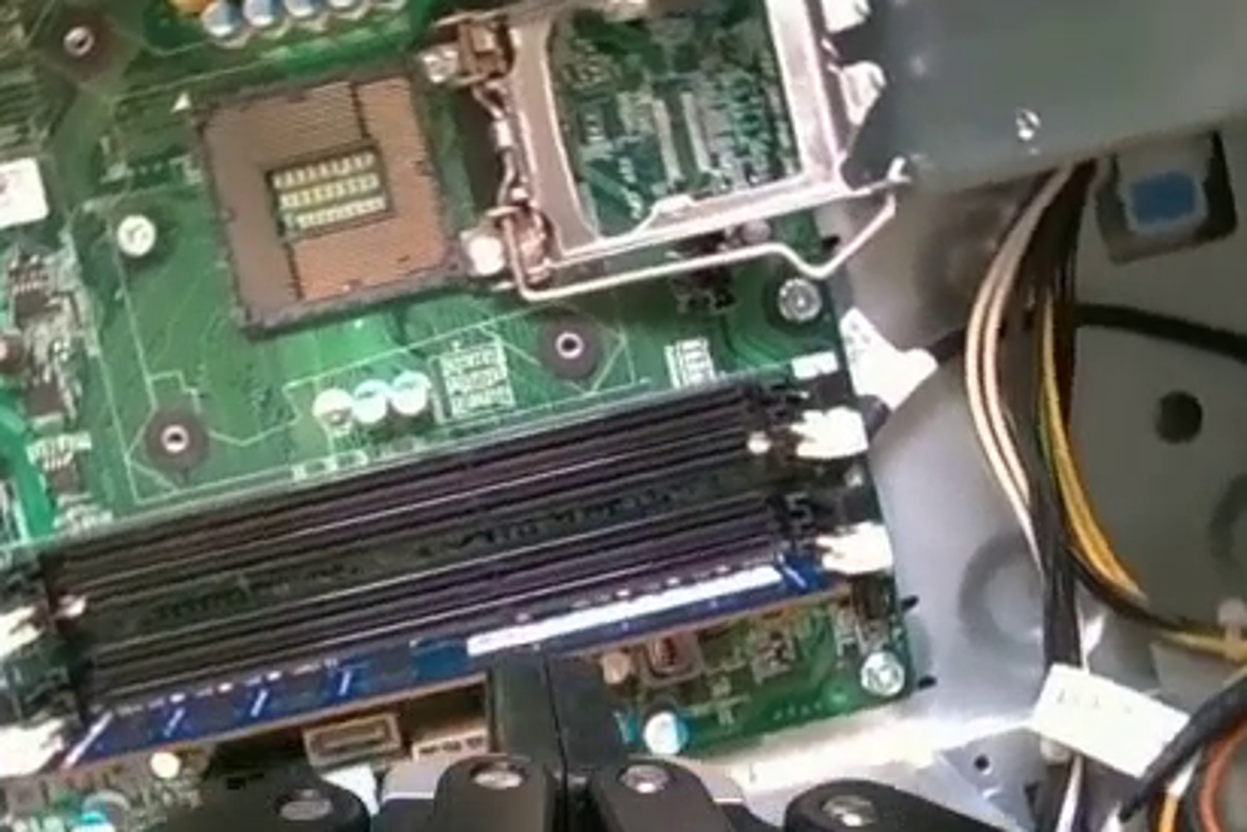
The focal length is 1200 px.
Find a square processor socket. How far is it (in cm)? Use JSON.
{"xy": [320, 171], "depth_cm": 22.1}
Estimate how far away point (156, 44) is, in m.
0.220
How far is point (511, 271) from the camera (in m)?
0.220
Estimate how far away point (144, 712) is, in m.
0.212
